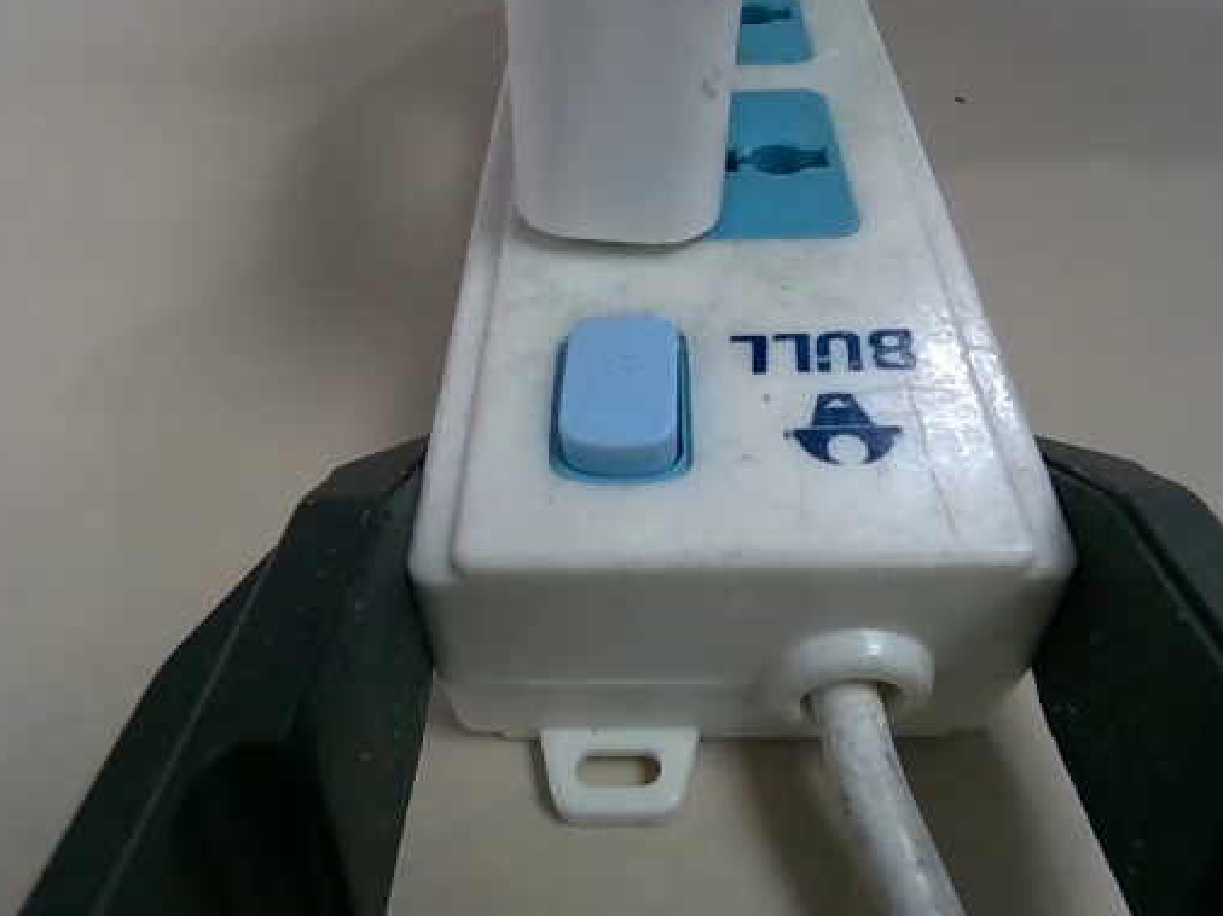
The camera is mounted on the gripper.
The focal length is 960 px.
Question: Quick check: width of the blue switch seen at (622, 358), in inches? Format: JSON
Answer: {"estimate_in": 0.5}

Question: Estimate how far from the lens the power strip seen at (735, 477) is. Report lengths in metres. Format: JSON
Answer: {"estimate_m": 0.084}

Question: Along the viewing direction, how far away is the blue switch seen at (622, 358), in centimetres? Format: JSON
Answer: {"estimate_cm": 9.0}

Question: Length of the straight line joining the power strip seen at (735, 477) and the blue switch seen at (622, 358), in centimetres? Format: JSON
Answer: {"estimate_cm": 1.6}

